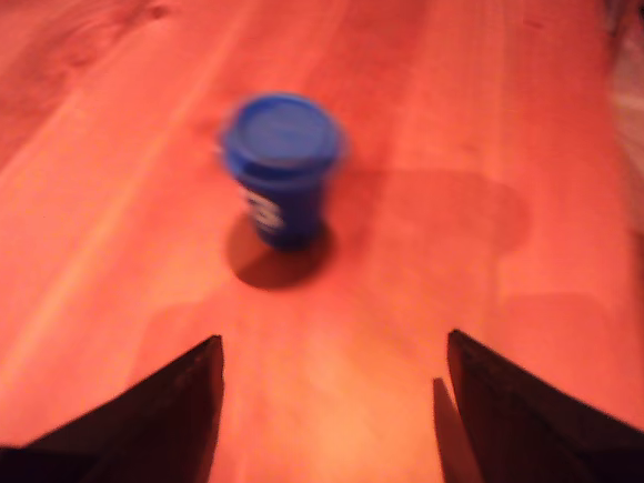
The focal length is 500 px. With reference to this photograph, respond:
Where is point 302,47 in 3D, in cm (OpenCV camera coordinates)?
(-0.9, -9.2, 23.6)

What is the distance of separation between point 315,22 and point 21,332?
0.190 metres

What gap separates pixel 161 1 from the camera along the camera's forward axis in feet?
0.848

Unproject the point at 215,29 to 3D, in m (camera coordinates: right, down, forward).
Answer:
(-0.052, -0.103, 0.243)

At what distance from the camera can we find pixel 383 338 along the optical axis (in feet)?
0.478

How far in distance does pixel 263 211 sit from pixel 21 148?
0.112m

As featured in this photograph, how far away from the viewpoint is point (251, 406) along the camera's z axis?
133mm

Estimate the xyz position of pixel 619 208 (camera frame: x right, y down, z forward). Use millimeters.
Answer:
(104, -12, 178)

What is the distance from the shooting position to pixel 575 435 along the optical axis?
0.257ft

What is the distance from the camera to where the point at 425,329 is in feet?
0.484

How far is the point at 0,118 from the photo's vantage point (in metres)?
0.201

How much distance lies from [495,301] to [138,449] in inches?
4.35

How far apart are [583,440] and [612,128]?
166 millimetres

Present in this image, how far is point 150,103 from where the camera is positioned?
0.682 feet

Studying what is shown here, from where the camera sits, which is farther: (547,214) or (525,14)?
(525,14)

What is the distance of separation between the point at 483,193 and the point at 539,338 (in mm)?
57

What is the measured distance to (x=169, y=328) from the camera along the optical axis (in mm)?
146

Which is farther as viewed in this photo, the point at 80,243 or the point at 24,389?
the point at 80,243

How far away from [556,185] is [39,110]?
205mm

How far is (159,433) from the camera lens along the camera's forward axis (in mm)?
90

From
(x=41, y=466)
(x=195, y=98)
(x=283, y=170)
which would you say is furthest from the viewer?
(x=195, y=98)

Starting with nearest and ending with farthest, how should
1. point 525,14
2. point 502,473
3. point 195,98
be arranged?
point 502,473 → point 195,98 → point 525,14

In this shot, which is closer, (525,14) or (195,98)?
(195,98)
